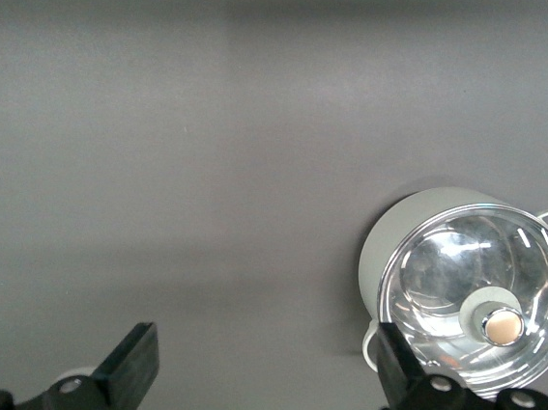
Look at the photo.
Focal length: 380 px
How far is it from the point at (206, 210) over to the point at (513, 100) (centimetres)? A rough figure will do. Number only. 47
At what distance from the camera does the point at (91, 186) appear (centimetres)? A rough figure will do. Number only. 56
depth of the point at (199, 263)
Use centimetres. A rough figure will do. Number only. 58
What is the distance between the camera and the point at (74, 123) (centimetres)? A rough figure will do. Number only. 54
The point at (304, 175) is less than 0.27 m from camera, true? Nope
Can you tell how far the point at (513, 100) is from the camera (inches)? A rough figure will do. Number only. 20
